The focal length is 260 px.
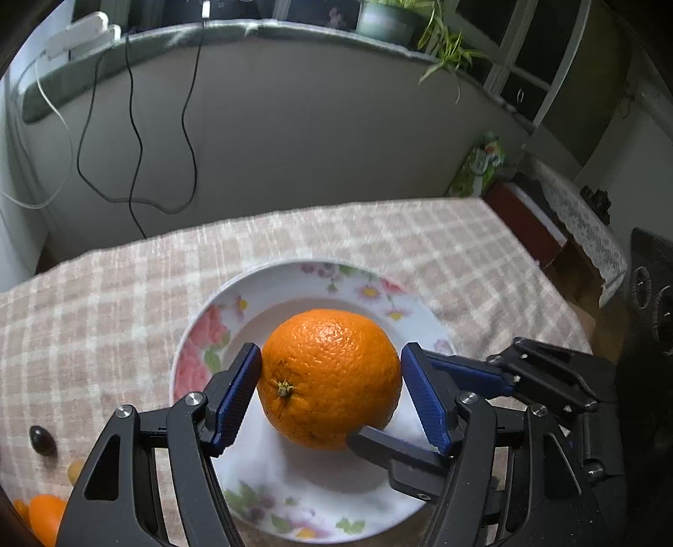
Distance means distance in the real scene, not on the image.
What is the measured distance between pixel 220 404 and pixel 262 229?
18.7 cm

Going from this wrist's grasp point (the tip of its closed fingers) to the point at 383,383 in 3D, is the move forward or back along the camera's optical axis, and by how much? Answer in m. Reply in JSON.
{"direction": "back", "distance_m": 0.026}

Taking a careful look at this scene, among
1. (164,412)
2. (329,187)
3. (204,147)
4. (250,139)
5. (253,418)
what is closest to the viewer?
(164,412)

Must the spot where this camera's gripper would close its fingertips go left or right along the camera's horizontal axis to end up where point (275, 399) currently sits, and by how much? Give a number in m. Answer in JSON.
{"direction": "left", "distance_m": 0.025}

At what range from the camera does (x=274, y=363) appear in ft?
0.356

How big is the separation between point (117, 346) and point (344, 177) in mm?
586

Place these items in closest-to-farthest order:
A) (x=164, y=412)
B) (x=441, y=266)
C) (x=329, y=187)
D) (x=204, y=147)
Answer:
(x=164, y=412), (x=441, y=266), (x=204, y=147), (x=329, y=187)

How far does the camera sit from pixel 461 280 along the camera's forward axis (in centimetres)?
25.4

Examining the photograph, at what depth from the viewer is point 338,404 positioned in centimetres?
9.6

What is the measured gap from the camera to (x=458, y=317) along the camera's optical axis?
22.2 centimetres

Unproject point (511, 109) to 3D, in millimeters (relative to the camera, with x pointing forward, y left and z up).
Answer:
(575, -614, 580)

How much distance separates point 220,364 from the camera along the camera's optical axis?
137mm

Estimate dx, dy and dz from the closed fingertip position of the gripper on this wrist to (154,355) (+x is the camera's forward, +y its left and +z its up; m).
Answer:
(0.013, 0.123, -0.018)

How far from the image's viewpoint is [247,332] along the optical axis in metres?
0.155

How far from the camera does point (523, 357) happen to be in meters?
0.111

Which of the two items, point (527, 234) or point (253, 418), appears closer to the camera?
point (253, 418)

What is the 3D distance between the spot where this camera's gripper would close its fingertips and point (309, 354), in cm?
2.9

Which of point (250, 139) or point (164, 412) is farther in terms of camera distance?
point (250, 139)

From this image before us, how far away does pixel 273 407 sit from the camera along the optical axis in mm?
105

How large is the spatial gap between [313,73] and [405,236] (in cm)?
35.0

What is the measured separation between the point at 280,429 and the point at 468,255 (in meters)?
0.281

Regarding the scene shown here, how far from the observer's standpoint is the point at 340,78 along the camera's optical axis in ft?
1.250

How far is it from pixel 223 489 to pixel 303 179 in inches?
22.64

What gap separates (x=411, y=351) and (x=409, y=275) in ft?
0.468

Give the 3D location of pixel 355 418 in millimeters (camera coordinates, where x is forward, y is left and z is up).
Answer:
(97, -10, -58)

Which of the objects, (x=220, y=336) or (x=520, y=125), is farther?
(x=520, y=125)

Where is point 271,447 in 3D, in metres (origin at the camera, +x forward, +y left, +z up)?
(0.125, 0.035, -0.097)
